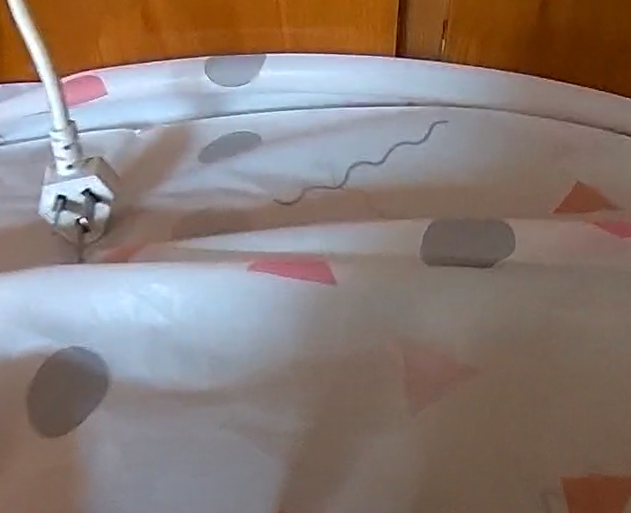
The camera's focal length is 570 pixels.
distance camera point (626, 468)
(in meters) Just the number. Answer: 0.134
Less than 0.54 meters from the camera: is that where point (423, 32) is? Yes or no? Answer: yes
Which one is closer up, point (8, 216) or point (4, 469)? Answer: point (4, 469)
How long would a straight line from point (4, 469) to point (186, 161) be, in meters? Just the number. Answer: 0.157
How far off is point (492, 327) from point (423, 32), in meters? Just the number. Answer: 0.177
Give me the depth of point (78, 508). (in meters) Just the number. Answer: 0.130
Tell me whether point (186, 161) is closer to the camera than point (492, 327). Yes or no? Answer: no
